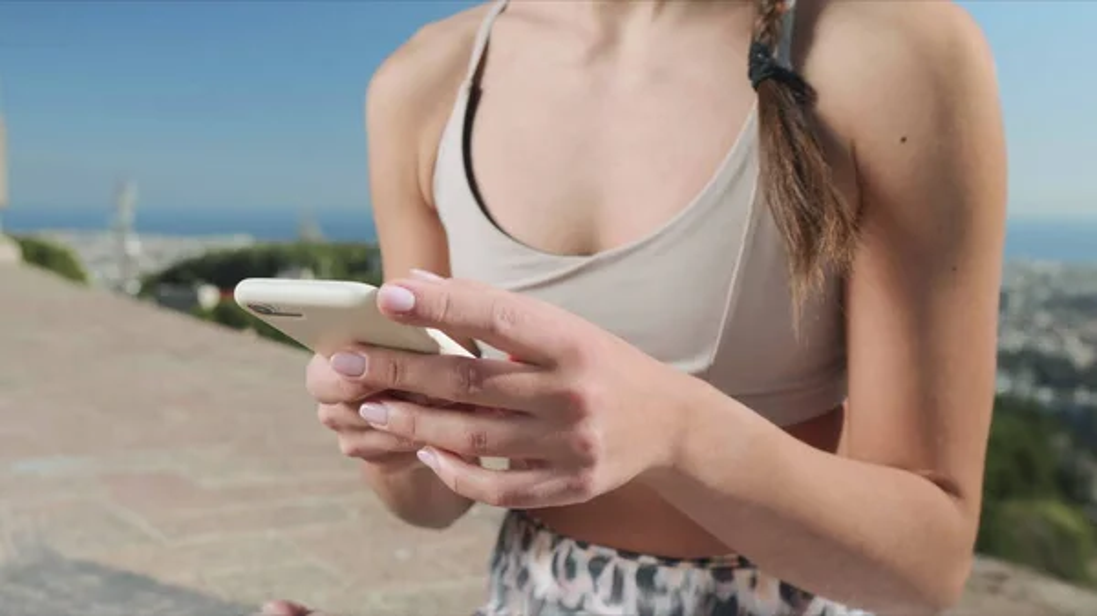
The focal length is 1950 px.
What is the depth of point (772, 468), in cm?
105.0
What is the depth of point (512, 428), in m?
0.940
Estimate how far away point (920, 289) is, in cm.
108.9
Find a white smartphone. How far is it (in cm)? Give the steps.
Pixel: (335, 317)
Edges: (234, 291), (470, 353)
Apparent size = sqrt((470 - 234)^2 + (353 - 291)^2) = 244 px
Physical size: about 11.8 cm
Distance = focal length * physical size / apparent size = 1950 * 11.8 / 244 = 94.3 cm
